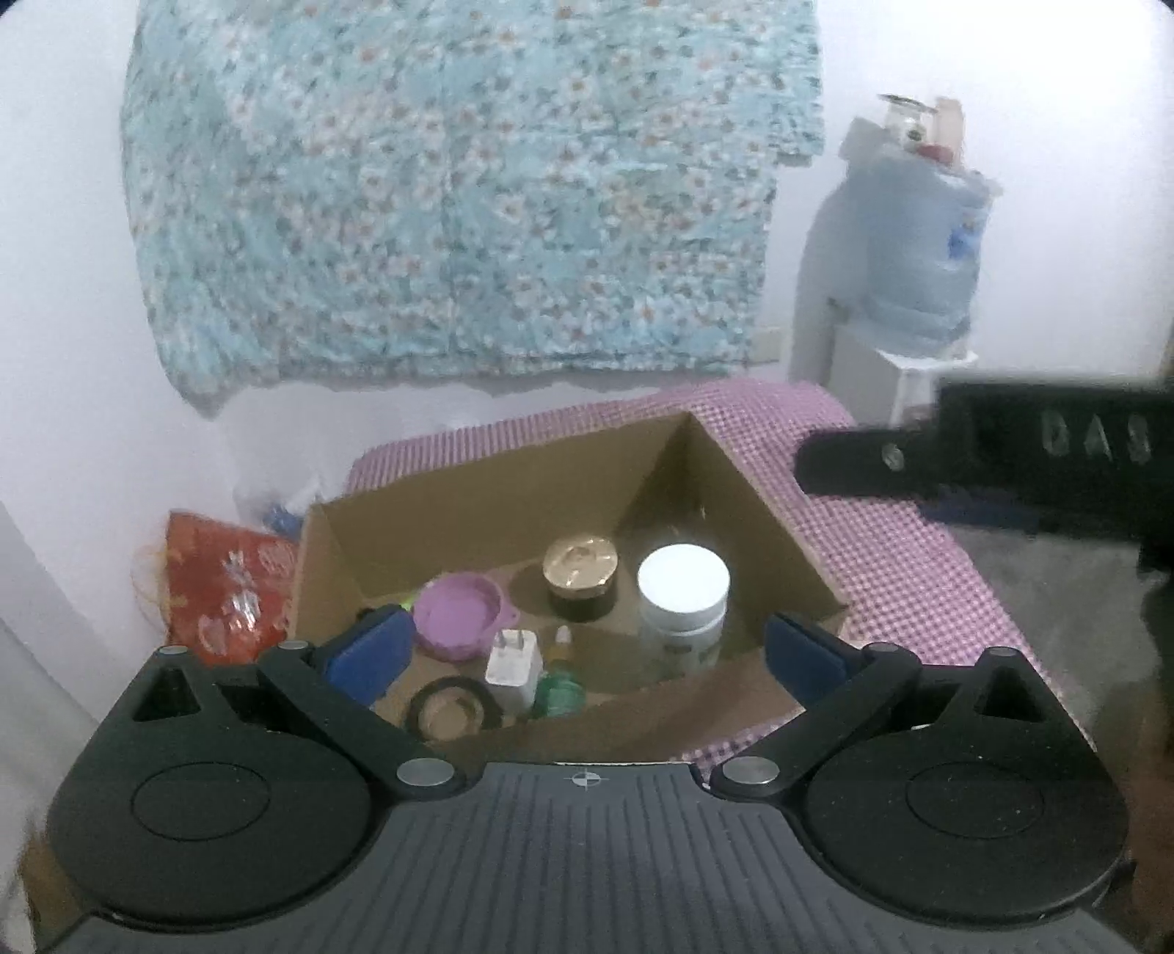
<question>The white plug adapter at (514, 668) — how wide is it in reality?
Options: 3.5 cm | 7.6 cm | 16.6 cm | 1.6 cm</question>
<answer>3.5 cm</answer>
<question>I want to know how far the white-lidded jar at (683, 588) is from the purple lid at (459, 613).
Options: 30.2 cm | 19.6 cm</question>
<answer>19.6 cm</answer>
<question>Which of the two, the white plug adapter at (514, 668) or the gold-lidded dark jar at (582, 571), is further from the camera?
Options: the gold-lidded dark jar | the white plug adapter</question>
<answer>the gold-lidded dark jar</answer>
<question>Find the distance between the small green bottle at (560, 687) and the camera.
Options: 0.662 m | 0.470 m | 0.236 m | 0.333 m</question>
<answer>0.333 m</answer>
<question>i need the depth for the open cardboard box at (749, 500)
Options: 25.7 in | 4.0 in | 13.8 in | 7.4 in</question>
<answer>13.8 in</answer>
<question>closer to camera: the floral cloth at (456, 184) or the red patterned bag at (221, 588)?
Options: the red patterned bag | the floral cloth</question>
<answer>the red patterned bag</answer>
